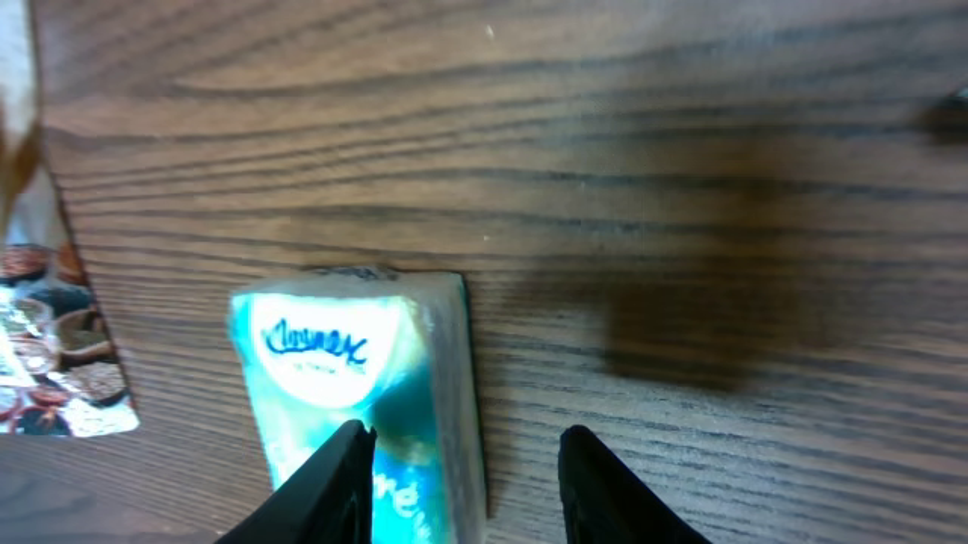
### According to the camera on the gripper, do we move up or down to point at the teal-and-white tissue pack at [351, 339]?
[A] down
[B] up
[B]

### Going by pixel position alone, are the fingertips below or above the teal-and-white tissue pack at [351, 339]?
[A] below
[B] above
[A]

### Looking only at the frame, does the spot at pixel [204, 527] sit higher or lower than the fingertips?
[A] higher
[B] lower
[B]

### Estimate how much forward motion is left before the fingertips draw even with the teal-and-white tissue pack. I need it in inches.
0.6 inches.

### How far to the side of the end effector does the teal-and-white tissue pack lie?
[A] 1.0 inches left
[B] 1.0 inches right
[A]

